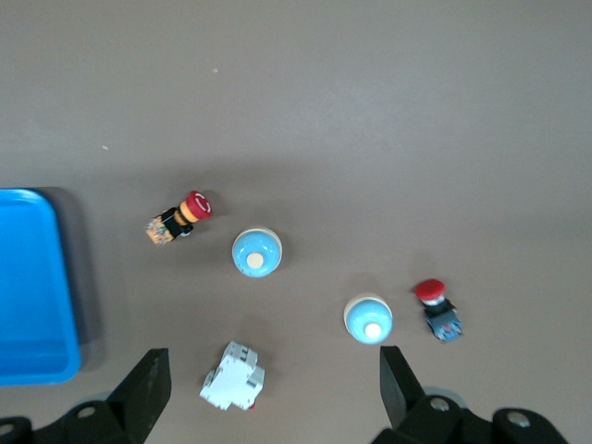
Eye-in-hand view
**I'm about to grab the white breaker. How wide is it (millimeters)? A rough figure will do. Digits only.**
68

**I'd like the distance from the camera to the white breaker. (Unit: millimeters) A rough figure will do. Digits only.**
475

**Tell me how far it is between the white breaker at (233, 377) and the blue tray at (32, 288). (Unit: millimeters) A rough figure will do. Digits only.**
298

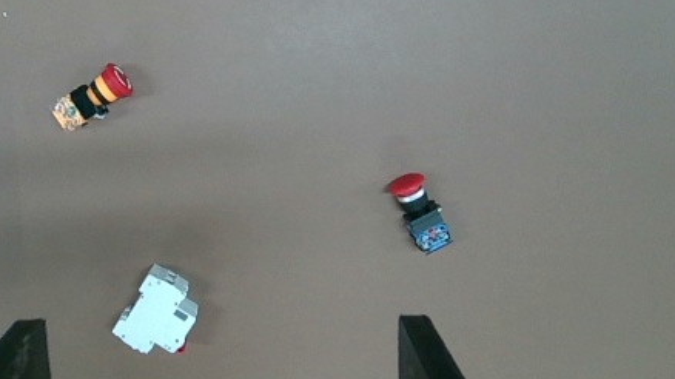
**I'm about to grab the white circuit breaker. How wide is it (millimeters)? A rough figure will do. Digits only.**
64

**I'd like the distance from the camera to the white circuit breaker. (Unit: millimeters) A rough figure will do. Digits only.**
605

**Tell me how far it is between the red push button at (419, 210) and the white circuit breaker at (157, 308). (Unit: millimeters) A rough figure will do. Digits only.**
285

